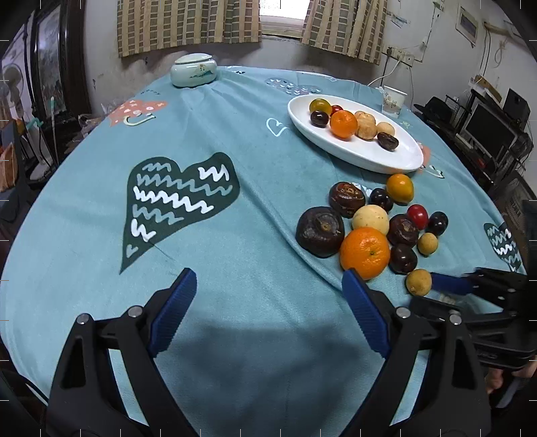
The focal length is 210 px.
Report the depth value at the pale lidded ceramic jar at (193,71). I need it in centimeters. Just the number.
41.8

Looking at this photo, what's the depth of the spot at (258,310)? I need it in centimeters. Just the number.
14.0

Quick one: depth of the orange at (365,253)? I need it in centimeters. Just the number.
14.5

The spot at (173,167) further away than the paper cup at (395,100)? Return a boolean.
False

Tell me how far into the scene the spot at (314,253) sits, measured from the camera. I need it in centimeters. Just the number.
17.3

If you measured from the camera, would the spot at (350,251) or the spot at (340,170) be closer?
spot at (350,251)

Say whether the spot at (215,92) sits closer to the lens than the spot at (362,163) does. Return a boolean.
False

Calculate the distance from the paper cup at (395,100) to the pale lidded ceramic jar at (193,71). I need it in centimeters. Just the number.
53.9

